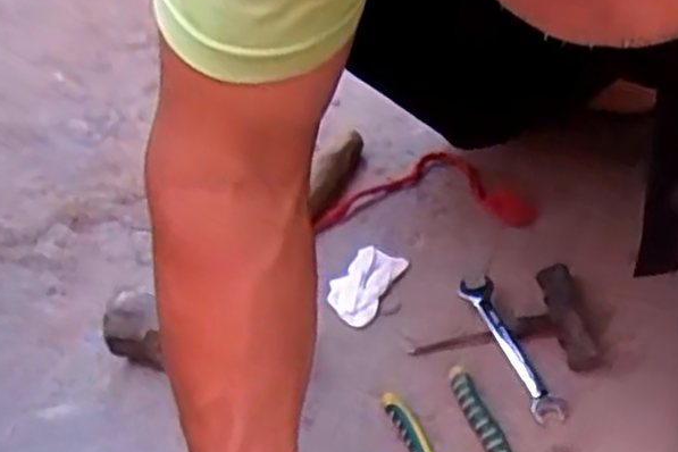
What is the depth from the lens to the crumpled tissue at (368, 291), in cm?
70.9
